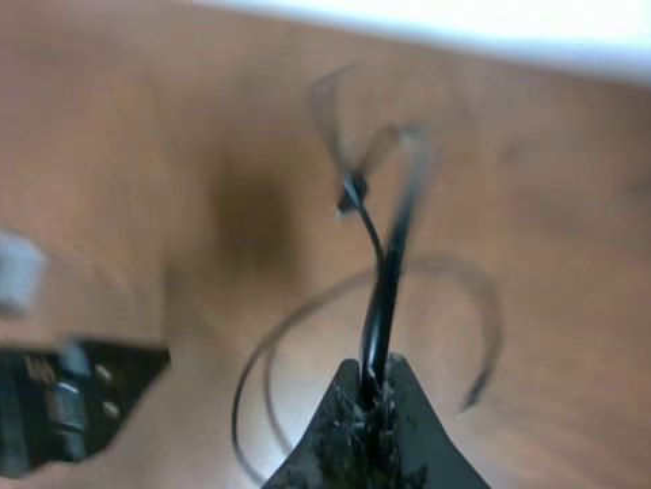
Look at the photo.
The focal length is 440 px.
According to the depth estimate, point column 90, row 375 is 0.265 meters from the camera.
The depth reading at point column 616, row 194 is 0.348 meters.
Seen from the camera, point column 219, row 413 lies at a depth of 0.425 meters.
